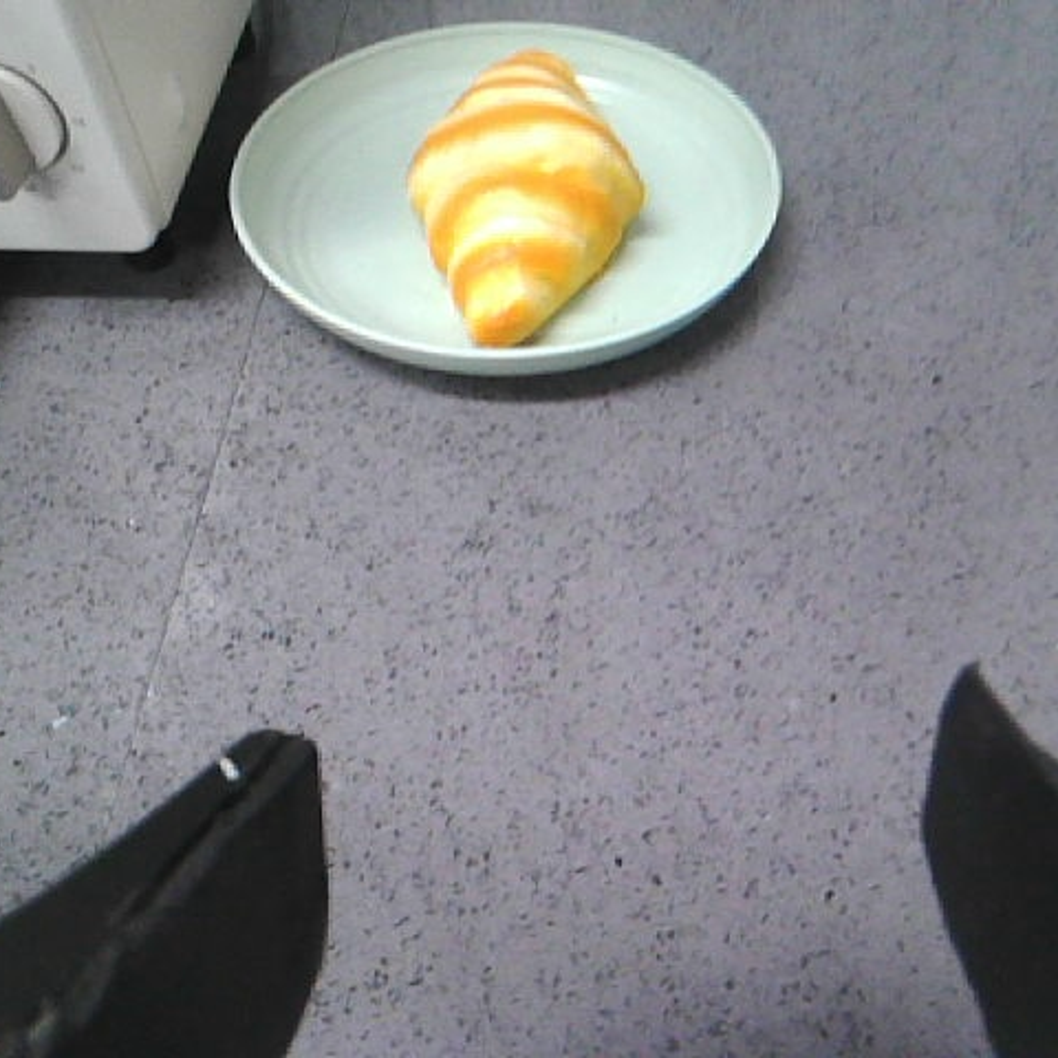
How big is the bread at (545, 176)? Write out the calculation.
Real span ≈ 7.6 cm
Endpoints: (430, 254), (613, 132)
Span in the image = √((613 - 430)² + (254 - 132)²) = 220 px
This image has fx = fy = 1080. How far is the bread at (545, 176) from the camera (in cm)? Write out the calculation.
Depth = focal length · real span / span in the image = 1080 · 7.6 / 220 = 37.3 cm
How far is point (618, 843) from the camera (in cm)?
27.1
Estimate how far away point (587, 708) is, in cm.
29.3
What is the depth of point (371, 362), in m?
0.371
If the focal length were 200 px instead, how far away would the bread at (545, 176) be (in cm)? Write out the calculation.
Depth = focal length · real span / span in the image = 200 · 7.6 / 220 = 6.9 cm
